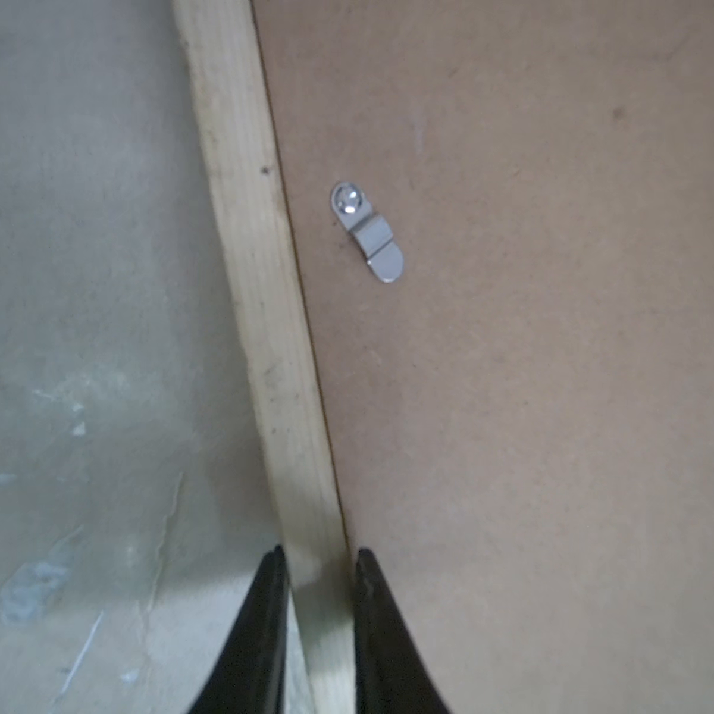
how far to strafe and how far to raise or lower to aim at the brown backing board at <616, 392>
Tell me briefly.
Correction is 86 mm right and 25 mm up.
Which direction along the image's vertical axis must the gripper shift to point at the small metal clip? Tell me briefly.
The answer is up.
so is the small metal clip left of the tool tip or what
no
